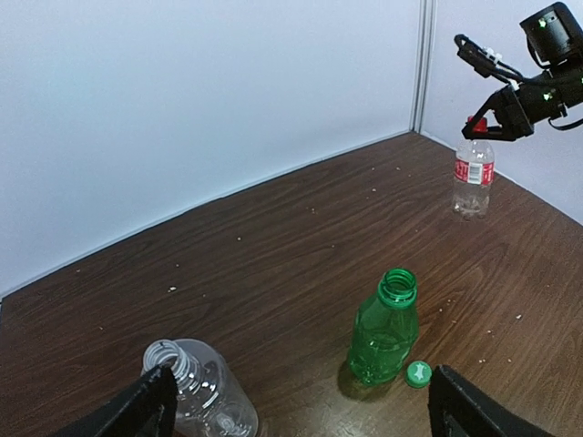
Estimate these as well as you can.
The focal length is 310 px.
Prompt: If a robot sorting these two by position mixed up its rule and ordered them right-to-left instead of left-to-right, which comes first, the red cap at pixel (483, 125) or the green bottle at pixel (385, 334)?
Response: the red cap

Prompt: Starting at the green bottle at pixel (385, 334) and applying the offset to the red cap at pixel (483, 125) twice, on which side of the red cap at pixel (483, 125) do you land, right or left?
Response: right

